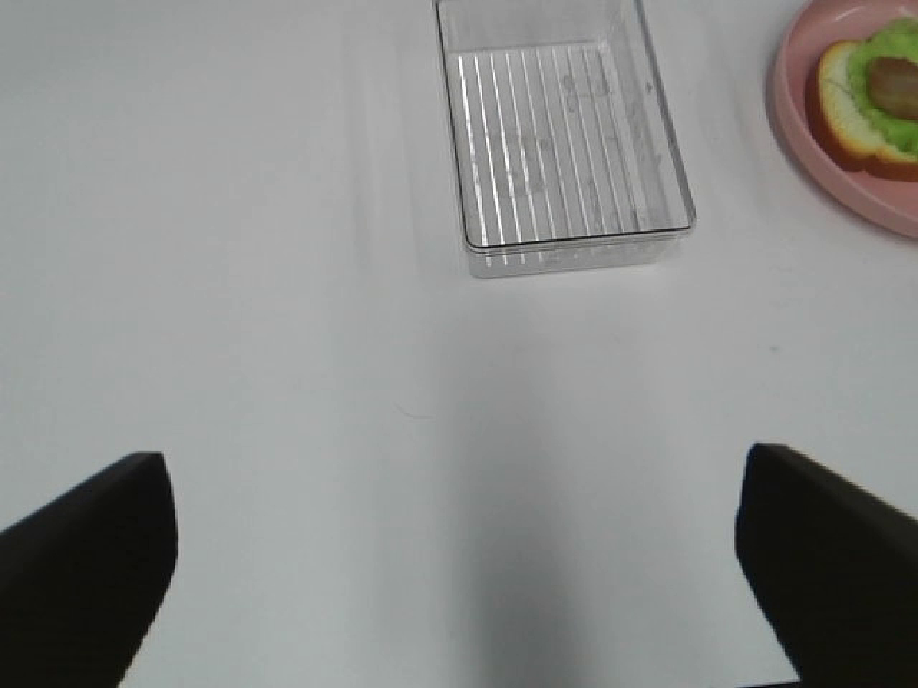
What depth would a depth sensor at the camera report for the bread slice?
Somewhere near 44.3cm.

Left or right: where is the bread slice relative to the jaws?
Right, no doubt.

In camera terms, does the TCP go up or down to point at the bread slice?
Up, toward the bread slice.

